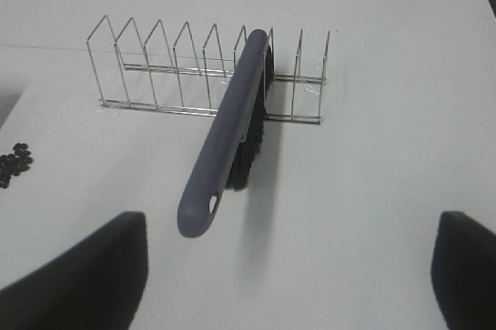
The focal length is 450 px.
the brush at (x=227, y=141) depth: 416 millimeters
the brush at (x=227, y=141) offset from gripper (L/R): left: 52 millimeters
